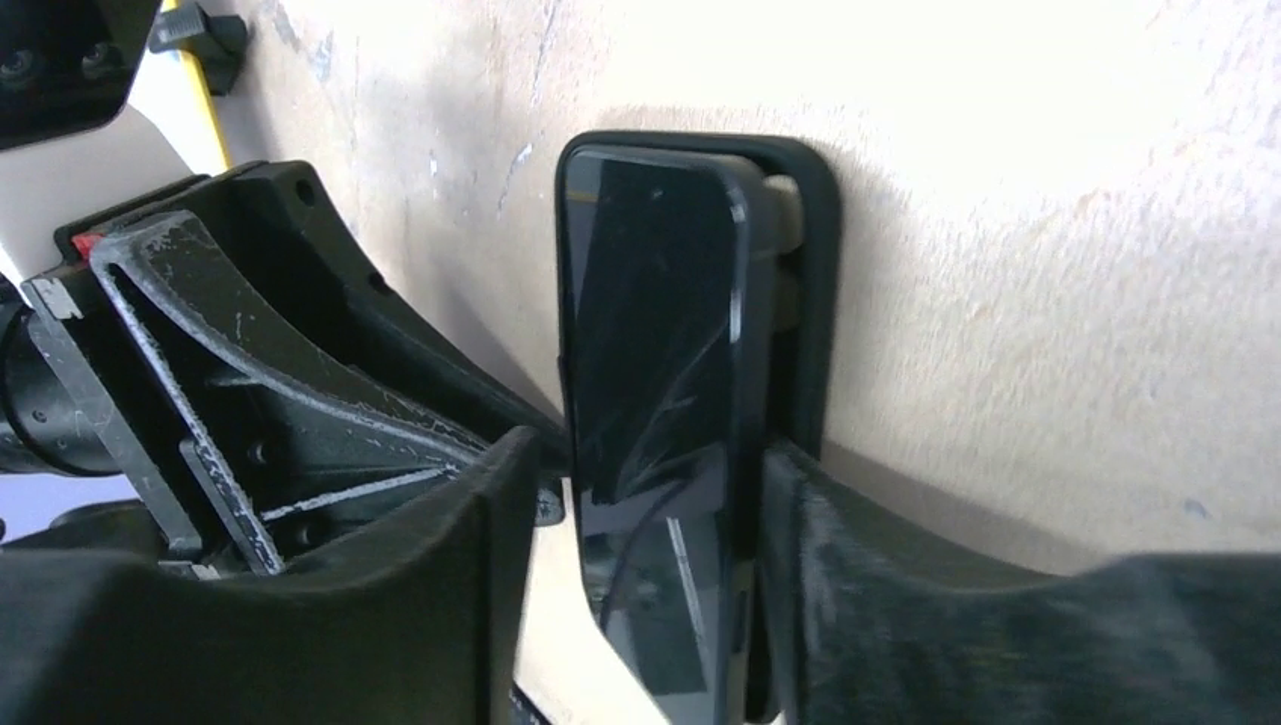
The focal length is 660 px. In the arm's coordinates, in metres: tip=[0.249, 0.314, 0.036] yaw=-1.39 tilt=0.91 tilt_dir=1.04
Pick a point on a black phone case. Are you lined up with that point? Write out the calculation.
Black phone case: at (813, 227)
Going straight down, the gripper lands at: (656, 435)
Error right in the picture ≈ 0.028 m
Error up in the picture ≈ 0.049 m
Picture right, in the arm's axes = (cos(yaw), sin(yaw)) = (cos(-1.39), sin(-1.39)) = (0.180, -0.984)
Picture up, in the arm's axes = (-sin(yaw), cos(yaw)) = (0.984, 0.180)
Move = error right · picture right + error up · picture up = 0.028 · (0.180, -0.984) + 0.049 · (0.984, 0.180) = (0.053, -0.019) m
Target = tip + move = (0.249, 0.314) + (0.053, -0.019) = (0.302, 0.295) m
Distance to move = √(0.053² + (-0.019)²) = 0.056 m
Lined up (within 0.02 m)? 0.056 ≥ 0.02, so no
